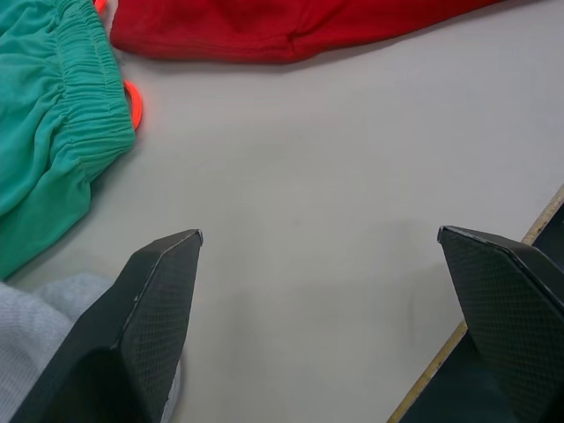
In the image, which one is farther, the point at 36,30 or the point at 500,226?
the point at 36,30

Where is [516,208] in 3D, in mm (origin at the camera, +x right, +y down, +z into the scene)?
(79, -2, 114)

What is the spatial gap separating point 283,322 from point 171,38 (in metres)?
0.170

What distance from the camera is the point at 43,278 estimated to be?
0.536ft

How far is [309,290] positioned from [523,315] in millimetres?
68

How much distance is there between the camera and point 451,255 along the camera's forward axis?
94mm

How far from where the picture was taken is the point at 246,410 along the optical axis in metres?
0.109

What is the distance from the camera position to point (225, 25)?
0.613 ft

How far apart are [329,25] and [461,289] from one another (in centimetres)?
14.0

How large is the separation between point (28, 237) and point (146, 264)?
12.4 centimetres

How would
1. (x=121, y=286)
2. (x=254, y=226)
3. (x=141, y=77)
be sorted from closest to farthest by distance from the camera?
(x=121, y=286) → (x=254, y=226) → (x=141, y=77)

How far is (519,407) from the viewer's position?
0.215 feet

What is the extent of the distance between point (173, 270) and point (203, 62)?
0.154 m

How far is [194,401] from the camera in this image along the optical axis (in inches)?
4.44

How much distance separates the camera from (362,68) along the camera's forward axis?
0.515 ft

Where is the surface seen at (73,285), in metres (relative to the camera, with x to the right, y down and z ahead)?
(-0.081, 0.028, 0.133)

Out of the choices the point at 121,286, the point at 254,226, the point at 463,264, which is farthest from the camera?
the point at 254,226

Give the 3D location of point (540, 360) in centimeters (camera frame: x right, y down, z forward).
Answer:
(4.6, 2.6, 6.1)

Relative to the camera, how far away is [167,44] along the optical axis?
0.640ft

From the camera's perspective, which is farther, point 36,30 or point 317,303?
point 36,30

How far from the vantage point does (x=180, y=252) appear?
82 mm

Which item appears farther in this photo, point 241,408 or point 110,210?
point 110,210

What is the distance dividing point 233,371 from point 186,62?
0.167 m
